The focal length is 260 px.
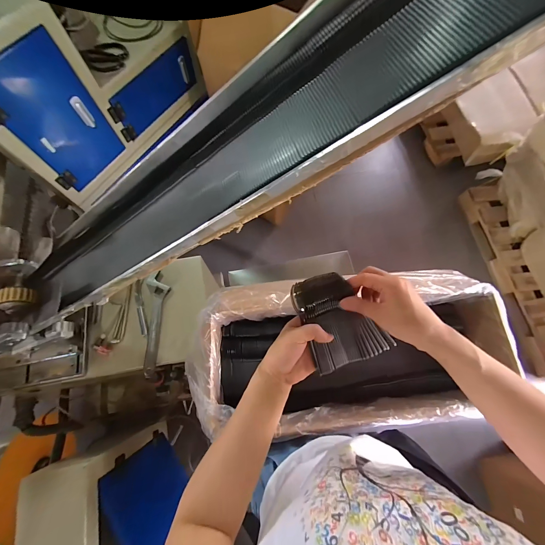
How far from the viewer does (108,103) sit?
0.792m

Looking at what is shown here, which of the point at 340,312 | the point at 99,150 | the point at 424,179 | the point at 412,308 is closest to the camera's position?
the point at 412,308

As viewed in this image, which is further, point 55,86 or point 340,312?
point 55,86

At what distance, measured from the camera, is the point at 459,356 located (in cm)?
29.3

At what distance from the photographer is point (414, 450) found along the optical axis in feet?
1.429

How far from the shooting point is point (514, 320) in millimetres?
1442

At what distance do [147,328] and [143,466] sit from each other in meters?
0.588

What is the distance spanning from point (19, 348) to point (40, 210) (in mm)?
951

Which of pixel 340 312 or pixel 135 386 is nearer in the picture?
pixel 340 312

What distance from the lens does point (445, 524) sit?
0.674 ft

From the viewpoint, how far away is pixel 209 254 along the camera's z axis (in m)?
1.396

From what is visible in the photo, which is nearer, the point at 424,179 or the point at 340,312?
the point at 340,312

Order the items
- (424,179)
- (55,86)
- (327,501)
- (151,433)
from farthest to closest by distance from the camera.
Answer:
(424,179) > (151,433) > (55,86) > (327,501)

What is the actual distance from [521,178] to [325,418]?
164.1 cm

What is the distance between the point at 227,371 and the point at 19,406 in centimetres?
65.9

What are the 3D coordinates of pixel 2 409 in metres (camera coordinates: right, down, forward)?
(-0.913, 0.465, 0.885)

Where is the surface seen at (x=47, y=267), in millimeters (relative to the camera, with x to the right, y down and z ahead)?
(-467, -10, 544)

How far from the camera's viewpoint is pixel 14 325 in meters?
0.505

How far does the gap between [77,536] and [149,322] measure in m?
0.482

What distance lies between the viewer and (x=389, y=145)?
181.1 centimetres

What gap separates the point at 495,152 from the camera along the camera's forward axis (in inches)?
57.85

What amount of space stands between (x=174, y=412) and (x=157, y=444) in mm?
206

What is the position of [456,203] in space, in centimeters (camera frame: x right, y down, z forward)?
(117.0, -43.6, 166.2)
